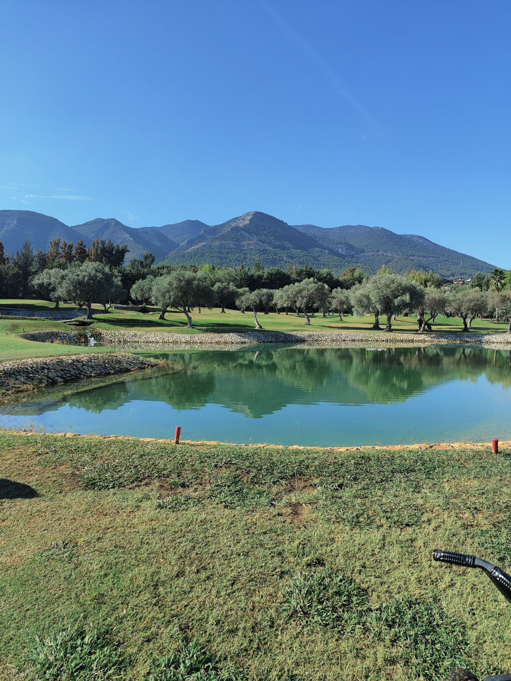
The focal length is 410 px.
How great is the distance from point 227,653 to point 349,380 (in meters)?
26.9

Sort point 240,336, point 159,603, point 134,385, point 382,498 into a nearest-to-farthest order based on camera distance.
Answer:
point 159,603 < point 382,498 < point 134,385 < point 240,336

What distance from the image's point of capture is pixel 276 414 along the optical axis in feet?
63.2

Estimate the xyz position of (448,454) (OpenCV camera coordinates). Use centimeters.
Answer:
(521, 309, 1117)

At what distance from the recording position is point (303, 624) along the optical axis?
4.62m

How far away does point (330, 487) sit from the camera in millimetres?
8539

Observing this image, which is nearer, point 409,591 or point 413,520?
point 409,591

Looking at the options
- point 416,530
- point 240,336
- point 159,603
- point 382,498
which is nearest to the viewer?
point 159,603

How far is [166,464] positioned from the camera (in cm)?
970

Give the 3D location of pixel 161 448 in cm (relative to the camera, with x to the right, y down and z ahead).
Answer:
(-252, 290, 1111)

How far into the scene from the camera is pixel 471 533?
6.54 meters

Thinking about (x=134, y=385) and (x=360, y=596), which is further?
(x=134, y=385)

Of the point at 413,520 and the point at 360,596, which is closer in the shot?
the point at 360,596

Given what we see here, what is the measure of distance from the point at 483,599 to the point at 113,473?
7230 mm

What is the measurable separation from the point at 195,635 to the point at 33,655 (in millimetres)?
1571

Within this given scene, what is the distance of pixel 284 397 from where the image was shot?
23.5m

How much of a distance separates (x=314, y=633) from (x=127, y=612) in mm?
2106

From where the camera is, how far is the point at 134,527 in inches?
261

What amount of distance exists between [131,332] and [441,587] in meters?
54.1

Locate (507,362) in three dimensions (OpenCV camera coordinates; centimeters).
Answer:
(2549, 222, 4175)

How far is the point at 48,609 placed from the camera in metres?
4.70

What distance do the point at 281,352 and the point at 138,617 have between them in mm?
43852

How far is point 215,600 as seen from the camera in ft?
16.0
